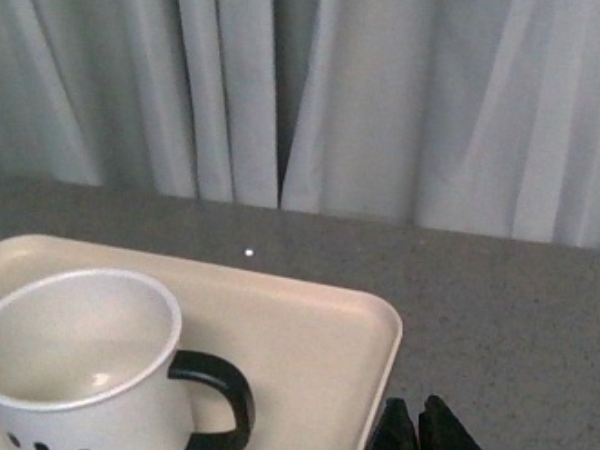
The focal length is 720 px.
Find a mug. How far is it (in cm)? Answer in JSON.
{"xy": [73, 358], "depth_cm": 37.3}
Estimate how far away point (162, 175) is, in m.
0.60
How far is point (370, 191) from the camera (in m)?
0.58
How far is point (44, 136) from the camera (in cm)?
61.3
